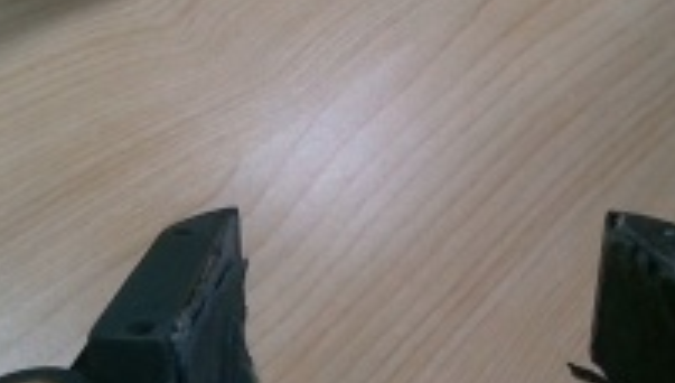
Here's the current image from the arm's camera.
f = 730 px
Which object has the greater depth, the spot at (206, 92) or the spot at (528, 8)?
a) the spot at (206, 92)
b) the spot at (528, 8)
b

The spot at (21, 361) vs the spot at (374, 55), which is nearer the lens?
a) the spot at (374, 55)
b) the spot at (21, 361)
b

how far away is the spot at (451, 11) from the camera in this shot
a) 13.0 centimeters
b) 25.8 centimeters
b

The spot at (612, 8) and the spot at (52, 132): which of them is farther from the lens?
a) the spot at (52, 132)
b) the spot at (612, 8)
b

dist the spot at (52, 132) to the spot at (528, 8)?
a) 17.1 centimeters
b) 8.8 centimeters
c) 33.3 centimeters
a

